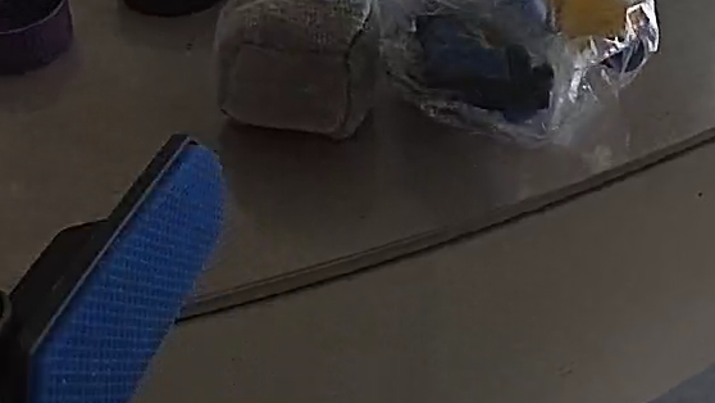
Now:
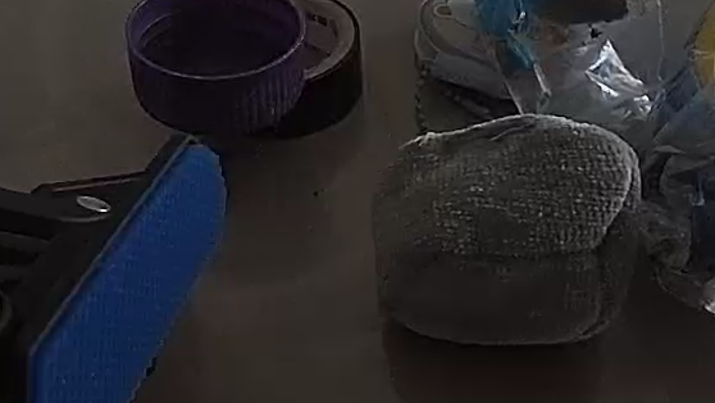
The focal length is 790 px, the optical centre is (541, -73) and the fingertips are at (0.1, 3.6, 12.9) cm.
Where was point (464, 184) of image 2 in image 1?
[264, 5]
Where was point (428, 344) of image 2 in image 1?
[248, 135]
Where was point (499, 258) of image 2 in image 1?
[280, 48]
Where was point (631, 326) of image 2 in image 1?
[392, 135]
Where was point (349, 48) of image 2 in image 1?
out of view
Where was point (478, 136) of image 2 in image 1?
out of view
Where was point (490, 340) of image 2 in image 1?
[284, 123]
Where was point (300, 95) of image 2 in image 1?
out of view
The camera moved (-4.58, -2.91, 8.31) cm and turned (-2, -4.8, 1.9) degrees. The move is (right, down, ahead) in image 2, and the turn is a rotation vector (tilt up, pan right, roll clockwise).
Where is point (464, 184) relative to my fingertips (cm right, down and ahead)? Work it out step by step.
In image 1: (264, 5)
Lens distortion: small
With the camera's turn undone = (264, 5) rotated by (2, 4.8, -1.9) degrees = (339, -17)
Disparity in y = -17 - 184 = -201 px
Pixels from centre = -17 - (-73) = 56 px
Depth = (focal length * move down - pixels from centre * move ahead) / disparity = (790 * (-2.91) - 56 * 8.31) / (-201) = (-2298.9 - 465.36) / (-201) = -2764.26 / (-201) = 13.8 cm
Right of the camera ≈ -1.4 cm
Down from the camera ≈ 4.6 cm
Offset = (right, down, depth) - fingertips = (-1.4, 4.6, 13.8) - (0.1, 3.6, 12.9) = (-1.5, 1.0, 0.9) cm
If I closed now, would that point be between the fingertips? maybe
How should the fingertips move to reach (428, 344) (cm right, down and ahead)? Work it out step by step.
In image 1: (248, 135)
Lens distortion: too large to triangulate
Depth ≈ 14.8 cm
Right of the camera ≈ -2.4 cm
Down from the camera ≈ 8.7 cm
Offset = (right, down, depth) - fingertips = (-2.4, 8.7, 14.8) - (0.1, 3.6, 12.9) = (-2.5, 5.1, 1.9) cm
If I closed now, would that point be between the fingertips? no
